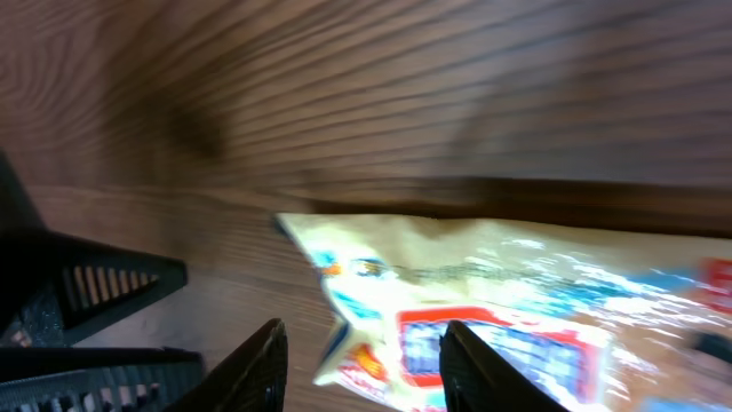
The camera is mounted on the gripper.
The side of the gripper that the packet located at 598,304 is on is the right.
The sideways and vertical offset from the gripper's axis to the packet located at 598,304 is 9 centimetres to the right and 3 centimetres down.
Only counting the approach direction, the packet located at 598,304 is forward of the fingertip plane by 5 centimetres.
